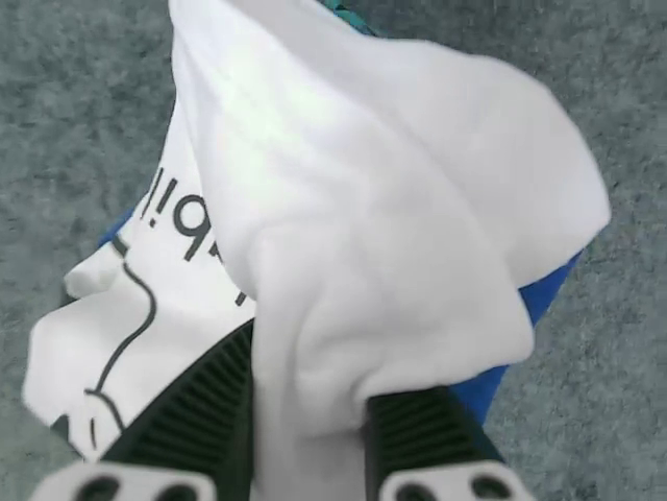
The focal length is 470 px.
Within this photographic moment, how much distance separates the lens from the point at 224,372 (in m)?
0.102

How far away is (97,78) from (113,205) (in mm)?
57

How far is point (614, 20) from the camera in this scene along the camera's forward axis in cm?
24.4

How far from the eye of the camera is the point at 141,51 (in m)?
0.213

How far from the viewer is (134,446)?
0.080 metres

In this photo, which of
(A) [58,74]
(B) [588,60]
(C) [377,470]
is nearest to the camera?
(C) [377,470]

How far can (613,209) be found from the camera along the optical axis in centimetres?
25.4

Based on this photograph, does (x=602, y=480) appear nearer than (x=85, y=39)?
No

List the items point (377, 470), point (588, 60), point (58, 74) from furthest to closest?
1. point (588, 60)
2. point (58, 74)
3. point (377, 470)

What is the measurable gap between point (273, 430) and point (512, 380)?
0.611 ft

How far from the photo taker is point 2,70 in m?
0.206

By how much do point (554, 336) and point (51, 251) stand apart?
25.5cm

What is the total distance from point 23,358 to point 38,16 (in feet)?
0.507

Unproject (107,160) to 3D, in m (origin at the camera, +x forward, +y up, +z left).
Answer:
(0.215, 0.041, 0.108)

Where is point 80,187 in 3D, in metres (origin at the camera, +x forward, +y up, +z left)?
(0.215, 0.029, 0.120)

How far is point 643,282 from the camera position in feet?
0.852

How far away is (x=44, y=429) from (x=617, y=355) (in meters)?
0.296

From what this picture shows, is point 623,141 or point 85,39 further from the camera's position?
point 623,141

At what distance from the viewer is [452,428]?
0.299 ft

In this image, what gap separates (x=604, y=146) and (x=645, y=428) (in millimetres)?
161

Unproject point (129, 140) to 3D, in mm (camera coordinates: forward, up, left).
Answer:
(216, 51, 98)

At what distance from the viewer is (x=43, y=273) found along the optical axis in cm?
21.6

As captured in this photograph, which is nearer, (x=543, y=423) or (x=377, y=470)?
(x=377, y=470)
